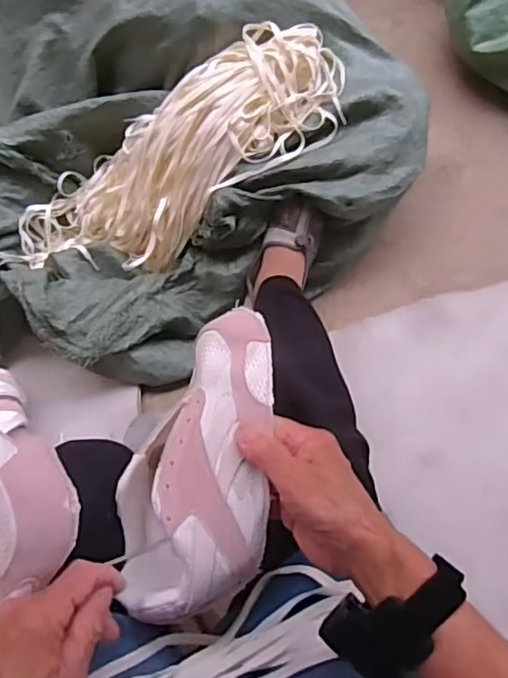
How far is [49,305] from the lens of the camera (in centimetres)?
80.3

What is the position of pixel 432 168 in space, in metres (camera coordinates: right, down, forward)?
(0.318, -0.305, 1.067)

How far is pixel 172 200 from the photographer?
2.793 ft

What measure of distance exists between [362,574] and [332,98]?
651 millimetres

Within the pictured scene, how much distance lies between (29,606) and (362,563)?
0.20 meters

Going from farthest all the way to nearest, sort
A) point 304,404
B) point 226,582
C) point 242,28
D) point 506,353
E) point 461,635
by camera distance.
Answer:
point 506,353
point 242,28
point 304,404
point 226,582
point 461,635

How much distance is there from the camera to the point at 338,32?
0.86 meters

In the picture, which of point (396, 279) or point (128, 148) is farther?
point (396, 279)

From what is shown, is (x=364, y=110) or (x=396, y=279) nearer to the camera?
(x=364, y=110)

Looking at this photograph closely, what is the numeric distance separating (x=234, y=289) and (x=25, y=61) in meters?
0.47

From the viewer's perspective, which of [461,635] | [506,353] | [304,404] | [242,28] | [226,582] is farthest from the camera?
[506,353]

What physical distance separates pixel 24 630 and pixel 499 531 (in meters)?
0.70

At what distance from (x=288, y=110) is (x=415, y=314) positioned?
378mm

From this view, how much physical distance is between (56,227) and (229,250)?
0.937 feet

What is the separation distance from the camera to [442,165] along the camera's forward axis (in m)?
1.06

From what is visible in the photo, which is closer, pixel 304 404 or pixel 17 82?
pixel 304 404

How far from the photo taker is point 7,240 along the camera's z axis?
90.1 centimetres

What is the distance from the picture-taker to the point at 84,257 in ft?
2.88

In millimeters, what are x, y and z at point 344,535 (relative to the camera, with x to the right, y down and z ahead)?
(54, 118, 374)

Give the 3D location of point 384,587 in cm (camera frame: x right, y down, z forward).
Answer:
(7.7, 14.7, 37.1)

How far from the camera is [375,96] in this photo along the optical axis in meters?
0.84

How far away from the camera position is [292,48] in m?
0.78

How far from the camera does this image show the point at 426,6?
1289 mm
